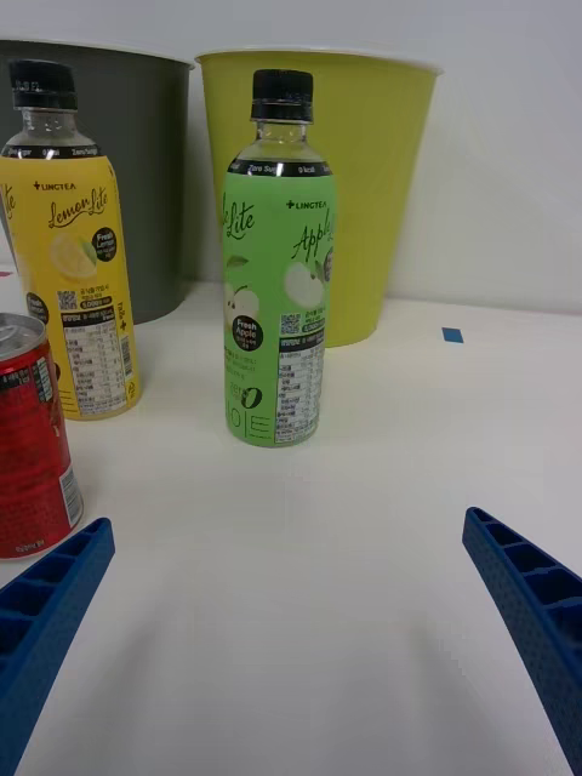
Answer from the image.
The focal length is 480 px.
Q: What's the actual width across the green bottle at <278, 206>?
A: 5.9 cm
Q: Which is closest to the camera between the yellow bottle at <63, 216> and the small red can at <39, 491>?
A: The small red can
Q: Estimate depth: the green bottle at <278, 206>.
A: 23.2 cm
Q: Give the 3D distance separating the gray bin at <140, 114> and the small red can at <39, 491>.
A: 32.0 cm
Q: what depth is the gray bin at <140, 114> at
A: 38.4 cm
